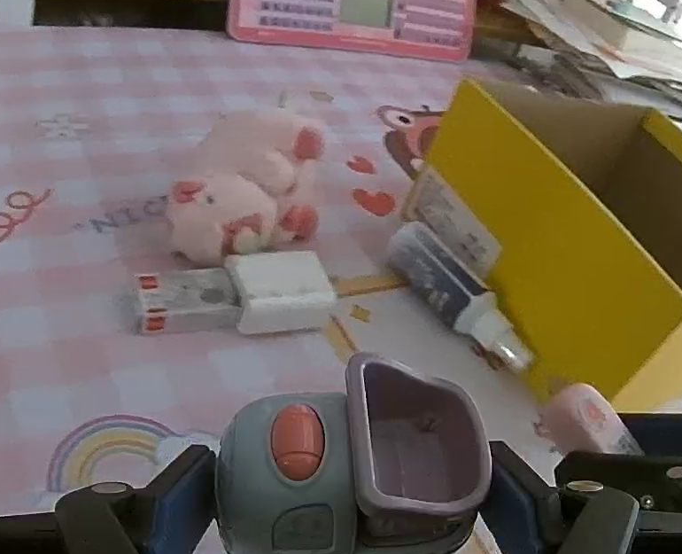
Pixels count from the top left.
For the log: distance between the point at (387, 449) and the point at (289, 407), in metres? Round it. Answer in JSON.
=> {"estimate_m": 0.02}
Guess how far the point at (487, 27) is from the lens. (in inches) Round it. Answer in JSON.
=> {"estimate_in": 33}
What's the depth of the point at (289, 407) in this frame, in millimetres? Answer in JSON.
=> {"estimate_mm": 126}
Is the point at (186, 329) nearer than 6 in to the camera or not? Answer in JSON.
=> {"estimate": false}
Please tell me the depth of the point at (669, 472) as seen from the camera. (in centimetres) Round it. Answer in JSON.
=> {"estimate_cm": 17}
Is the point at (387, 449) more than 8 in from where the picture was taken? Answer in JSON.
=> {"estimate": false}
